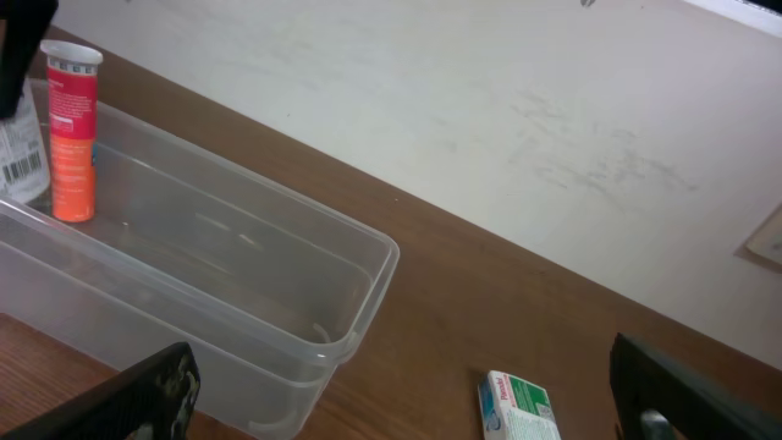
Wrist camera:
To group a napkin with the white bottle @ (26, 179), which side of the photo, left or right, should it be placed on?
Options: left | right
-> left
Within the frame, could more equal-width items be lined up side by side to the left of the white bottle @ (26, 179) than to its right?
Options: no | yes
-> no
